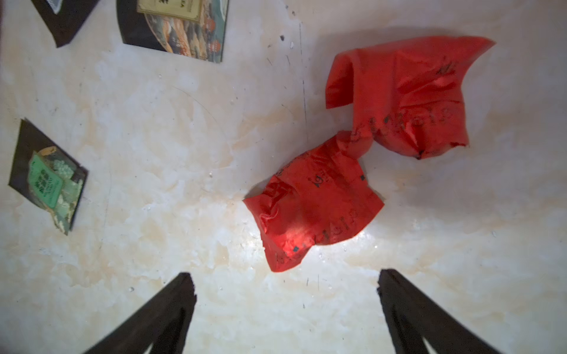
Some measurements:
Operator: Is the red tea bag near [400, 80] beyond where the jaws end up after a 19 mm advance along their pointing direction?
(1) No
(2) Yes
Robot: 2
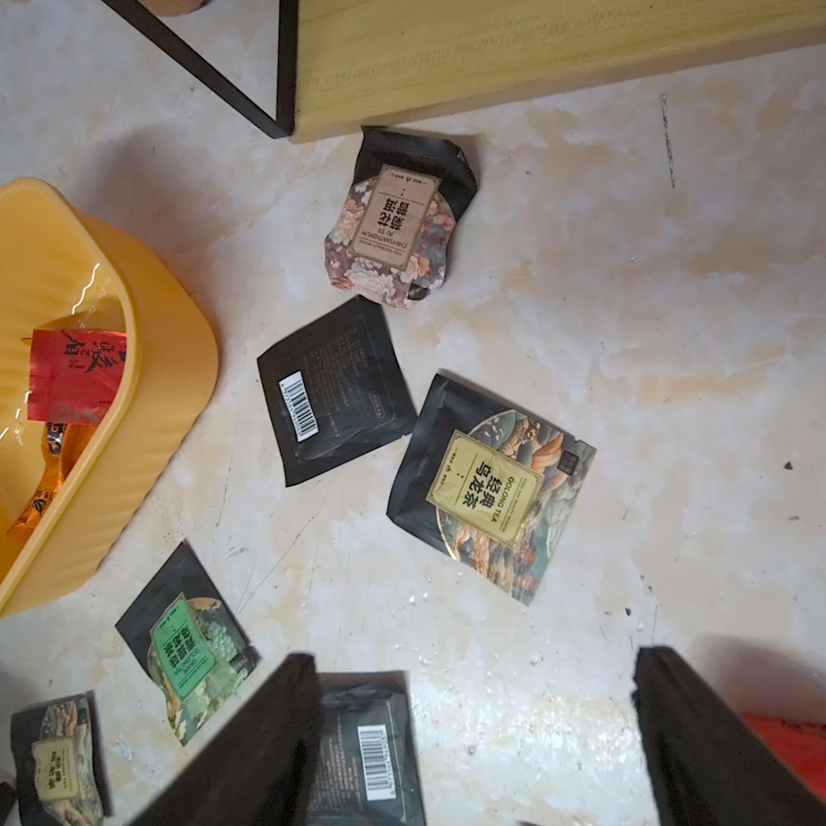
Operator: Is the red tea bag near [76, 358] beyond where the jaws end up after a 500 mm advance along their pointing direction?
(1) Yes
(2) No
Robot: 2
